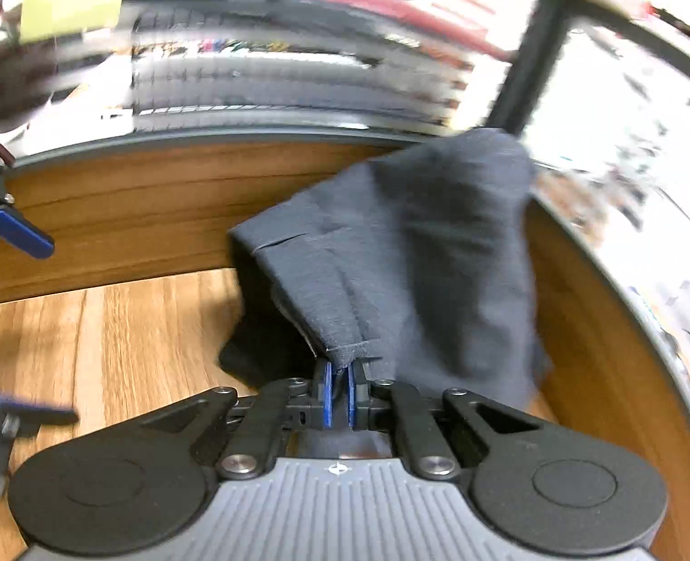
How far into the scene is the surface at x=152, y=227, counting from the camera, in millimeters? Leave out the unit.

258

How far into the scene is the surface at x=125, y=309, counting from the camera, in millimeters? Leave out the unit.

271

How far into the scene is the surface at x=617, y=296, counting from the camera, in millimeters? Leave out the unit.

232

